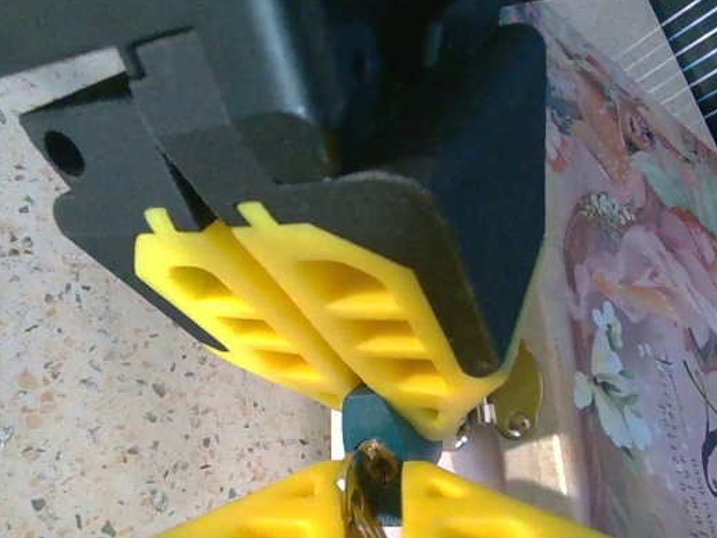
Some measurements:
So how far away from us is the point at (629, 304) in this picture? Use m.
Maybe 0.150 m.

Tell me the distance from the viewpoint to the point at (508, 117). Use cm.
Looks like 6.7 cm.

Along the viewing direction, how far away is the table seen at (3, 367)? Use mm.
About 137 mm from the camera.

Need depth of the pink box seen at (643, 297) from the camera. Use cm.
The pink box seen at (643, 297) sits about 15.6 cm away.

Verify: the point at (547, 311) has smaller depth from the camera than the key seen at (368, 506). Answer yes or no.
no

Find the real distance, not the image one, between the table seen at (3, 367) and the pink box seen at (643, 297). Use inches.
Roughly 6.9 in in a straight line.

